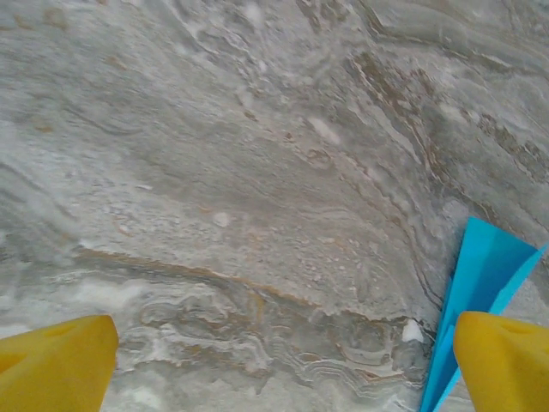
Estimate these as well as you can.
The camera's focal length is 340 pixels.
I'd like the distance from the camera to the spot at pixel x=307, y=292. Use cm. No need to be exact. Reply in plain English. The camera sees the spot at pixel x=307, y=292 at a depth of 24 cm.
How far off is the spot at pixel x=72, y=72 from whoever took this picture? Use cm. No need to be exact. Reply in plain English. The distance from the camera to the spot at pixel x=72, y=72 comes out to 21 cm.
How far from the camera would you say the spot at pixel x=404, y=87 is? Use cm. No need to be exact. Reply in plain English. The spot at pixel x=404, y=87 is at a depth of 32 cm.
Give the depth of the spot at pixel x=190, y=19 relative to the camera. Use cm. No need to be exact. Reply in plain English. The spot at pixel x=190, y=19 is at a depth of 25 cm.
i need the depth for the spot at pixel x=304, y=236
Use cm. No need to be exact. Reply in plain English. Measured from the camera, the spot at pixel x=304, y=236 is 25 cm away.
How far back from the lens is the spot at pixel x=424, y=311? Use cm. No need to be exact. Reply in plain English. The camera is separated from the spot at pixel x=424, y=311 by 28 cm.
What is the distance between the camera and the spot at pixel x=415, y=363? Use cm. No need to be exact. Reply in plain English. The photo places the spot at pixel x=415, y=363 at a depth of 27 cm.
